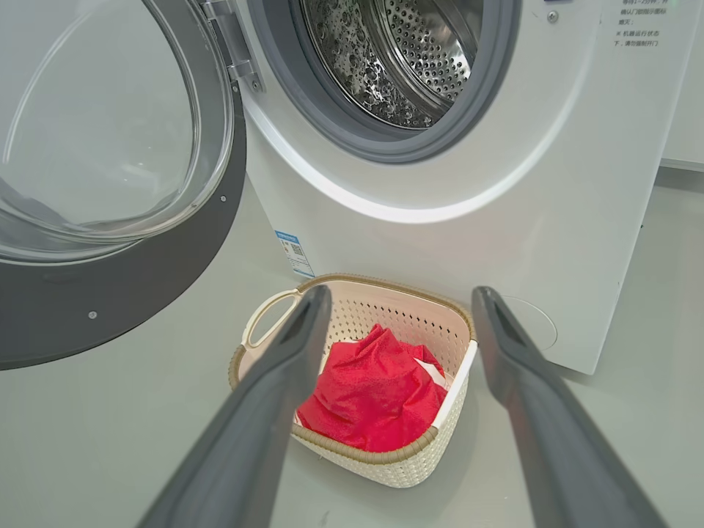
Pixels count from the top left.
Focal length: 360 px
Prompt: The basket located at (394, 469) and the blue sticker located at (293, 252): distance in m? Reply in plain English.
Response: Close to 0.444 meters.

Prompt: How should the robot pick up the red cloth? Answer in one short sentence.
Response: Pinch a raised fold of the fabric and lift it slowly so it doesn't snag on the basket.

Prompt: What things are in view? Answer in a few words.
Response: Front-loading washing machine, laundry basket, red cloth, gripper fingers, floor

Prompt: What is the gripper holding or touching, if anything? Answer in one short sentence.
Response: The gripper is open and doesn't appear to be holding anything.

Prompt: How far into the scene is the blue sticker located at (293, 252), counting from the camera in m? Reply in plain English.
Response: Close to 0.695 meters.

